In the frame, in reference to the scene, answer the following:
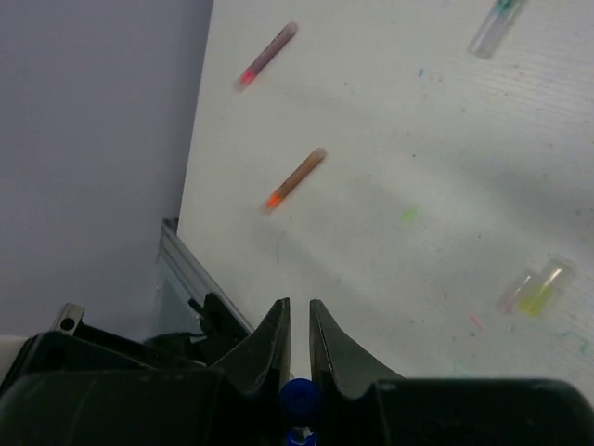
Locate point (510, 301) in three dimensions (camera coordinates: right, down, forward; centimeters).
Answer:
(14.3, 5.1, 25.2)

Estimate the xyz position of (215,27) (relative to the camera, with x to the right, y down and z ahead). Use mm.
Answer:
(-120, -272, 488)

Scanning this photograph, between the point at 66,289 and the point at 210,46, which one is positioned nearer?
the point at 210,46

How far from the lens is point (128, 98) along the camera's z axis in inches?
20.87

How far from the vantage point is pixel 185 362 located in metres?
0.22

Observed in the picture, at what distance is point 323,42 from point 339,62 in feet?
0.10

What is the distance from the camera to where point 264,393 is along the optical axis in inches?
1.67

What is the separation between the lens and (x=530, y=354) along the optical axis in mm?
246

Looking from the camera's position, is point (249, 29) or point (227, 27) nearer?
point (249, 29)

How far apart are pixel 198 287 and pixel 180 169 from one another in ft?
0.68

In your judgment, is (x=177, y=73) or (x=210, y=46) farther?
(x=177, y=73)

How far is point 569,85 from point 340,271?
23.4 centimetres

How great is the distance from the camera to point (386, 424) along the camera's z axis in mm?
31

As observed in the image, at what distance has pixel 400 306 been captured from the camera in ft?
1.05

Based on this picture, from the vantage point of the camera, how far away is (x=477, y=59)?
0.25m

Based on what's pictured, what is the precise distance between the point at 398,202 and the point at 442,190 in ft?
0.13

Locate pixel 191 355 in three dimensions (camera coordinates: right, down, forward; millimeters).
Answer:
(-131, 147, 422)

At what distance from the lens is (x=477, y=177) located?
10.21 inches

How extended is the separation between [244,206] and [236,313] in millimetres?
153

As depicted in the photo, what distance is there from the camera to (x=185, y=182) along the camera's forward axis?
1.984 feet

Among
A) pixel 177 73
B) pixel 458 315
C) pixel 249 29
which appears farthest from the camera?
pixel 177 73

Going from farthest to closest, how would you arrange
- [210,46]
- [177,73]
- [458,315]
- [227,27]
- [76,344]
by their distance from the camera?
[177,73]
[210,46]
[227,27]
[458,315]
[76,344]

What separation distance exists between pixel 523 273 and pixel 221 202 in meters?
0.39
